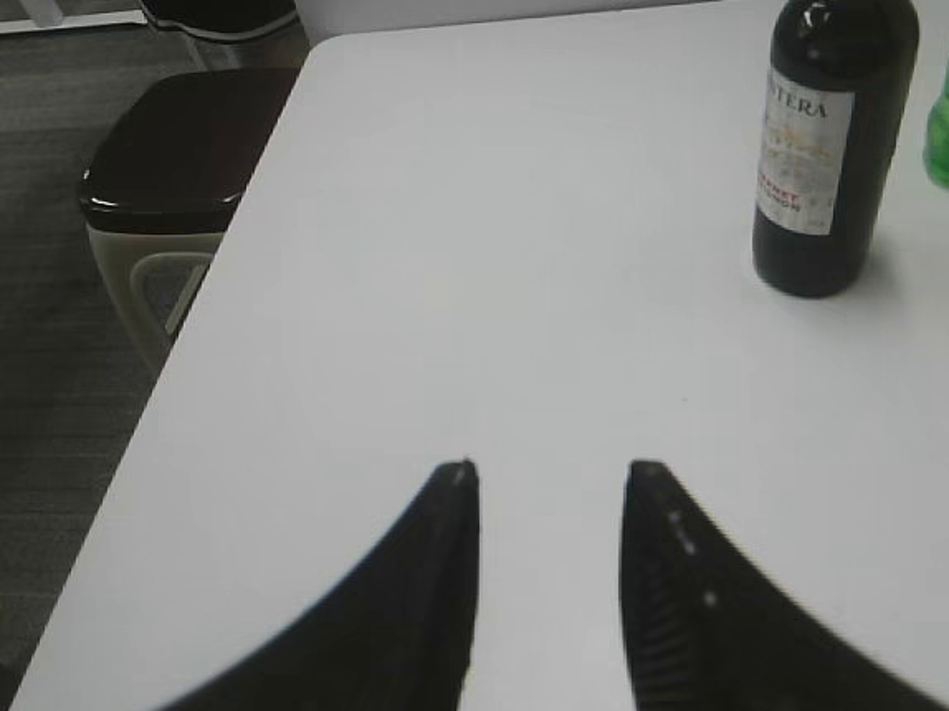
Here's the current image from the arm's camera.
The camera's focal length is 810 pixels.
hand move to the wine bottle at (x=830, y=118) = right 5.2 inches, up 0.9 inches, forward 10.9 inches
